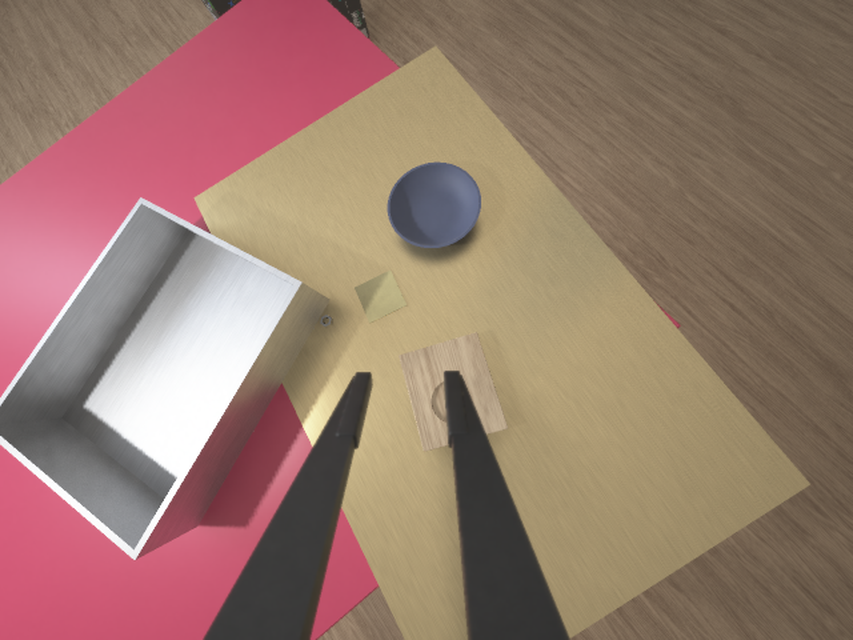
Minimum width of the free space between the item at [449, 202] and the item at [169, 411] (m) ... 0.113 meters
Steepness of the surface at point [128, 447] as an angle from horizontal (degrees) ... 0°
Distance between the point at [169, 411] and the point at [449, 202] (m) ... 0.427 meters
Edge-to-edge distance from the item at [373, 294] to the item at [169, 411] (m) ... 0.034 meters
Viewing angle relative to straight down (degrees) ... 13°
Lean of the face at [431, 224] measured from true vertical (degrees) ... 90°
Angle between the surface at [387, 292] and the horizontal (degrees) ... 0°
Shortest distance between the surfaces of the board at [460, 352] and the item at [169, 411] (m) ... 0.114 meters
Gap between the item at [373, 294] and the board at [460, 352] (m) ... 0.053 meters
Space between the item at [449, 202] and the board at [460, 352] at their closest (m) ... 0.104 meters
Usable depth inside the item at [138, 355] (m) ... 0.063 meters
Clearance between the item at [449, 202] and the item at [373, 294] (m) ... 0.041 meters
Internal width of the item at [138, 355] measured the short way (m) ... 0.227 meters
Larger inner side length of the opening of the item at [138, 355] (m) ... 0.283 meters
